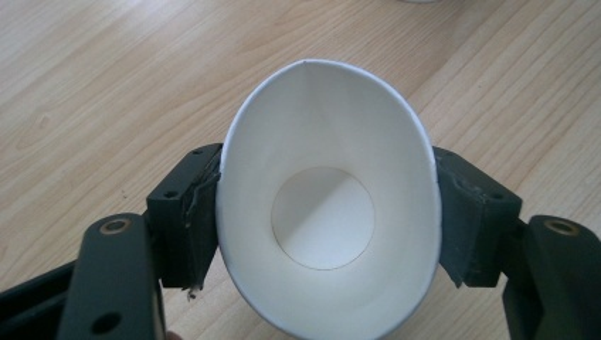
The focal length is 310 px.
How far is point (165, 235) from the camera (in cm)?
7.5
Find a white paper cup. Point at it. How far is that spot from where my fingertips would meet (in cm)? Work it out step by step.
Where the fingertips would meet: pixel (326, 190), depth ~ 11.4 cm
White paper cup: pixel (322, 206), depth ~ 14.7 cm
Ahead = object depth - fingertip depth = 14.7 - 11.4 = 3.3 cm
Right of the fingertips ~ 0.1 cm
Down from the fingertips ~ 1.0 cm
Straight-line distance = sqrt(ahead**2 + right**2 + down**2) = sqrt(3.3**2 + 0.1**2 + 1.0**2) = 3.4 cm
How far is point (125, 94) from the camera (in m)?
0.210
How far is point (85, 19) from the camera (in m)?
0.240
